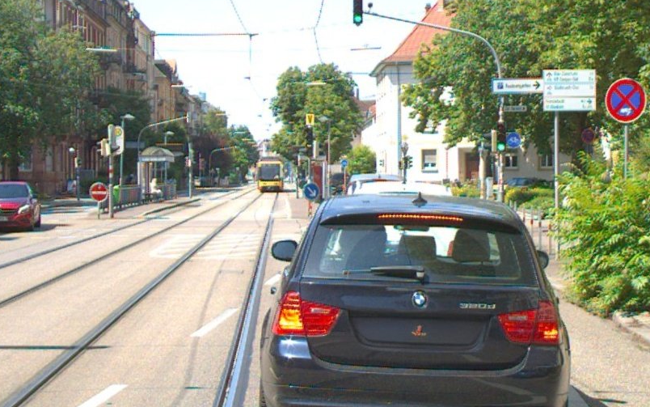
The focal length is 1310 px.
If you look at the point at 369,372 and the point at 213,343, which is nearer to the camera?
the point at 369,372

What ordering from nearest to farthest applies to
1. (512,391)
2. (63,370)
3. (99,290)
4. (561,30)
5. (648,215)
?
(512,391), (63,370), (648,215), (99,290), (561,30)

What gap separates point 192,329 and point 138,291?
4686 mm

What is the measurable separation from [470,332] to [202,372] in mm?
4065

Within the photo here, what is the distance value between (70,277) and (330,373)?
14642mm

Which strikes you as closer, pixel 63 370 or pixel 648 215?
pixel 63 370

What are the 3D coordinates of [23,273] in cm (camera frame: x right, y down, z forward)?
(-493, 109, 2167)

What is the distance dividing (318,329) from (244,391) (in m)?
2.93

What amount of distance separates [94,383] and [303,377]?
3.74m

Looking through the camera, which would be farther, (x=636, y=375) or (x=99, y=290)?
(x=99, y=290)

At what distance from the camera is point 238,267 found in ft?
74.4

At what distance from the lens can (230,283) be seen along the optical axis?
62.9 feet

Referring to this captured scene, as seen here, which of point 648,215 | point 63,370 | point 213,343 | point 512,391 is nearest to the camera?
point 512,391

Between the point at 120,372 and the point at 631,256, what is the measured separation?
8008mm

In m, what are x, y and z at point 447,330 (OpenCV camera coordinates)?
(0.64, 0.63, 6.81)

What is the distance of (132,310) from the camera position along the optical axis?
15632 mm

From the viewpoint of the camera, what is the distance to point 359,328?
659 cm

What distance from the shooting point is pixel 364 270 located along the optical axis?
687cm

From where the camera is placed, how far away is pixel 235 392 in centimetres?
967

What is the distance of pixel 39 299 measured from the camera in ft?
55.8

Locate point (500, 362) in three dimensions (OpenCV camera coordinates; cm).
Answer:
(89, 77, 663)

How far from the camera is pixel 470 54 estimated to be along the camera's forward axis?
57857 mm

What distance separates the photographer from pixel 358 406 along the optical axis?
665cm
